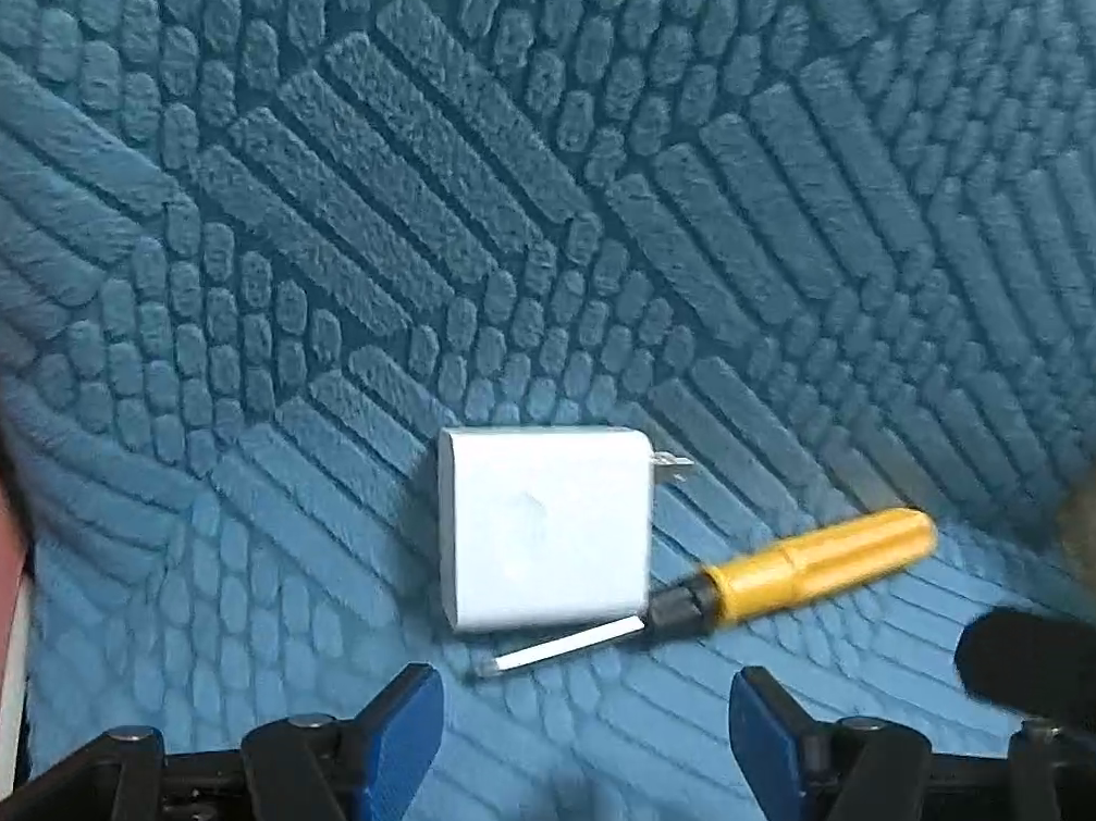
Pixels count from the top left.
Prompt: need width of the white plug-in charger
(in centimeters) Round it.
Response: about 6 cm

Prompt: Work out how far the blue textured seat cushion is from the camera's viewpoint. (in centimeters) Round it.
Response: about 17 cm

Prompt: Which one is closer to the lens, the white plug-in charger or the yellow-handled screwdriver, in this image?
Response: the white plug-in charger

Prompt: The blue textured seat cushion @ (840, 152) to the yellow-handled screwdriver @ (816, 564), how far? (in centimeters) Round it.
Response: about 13 cm

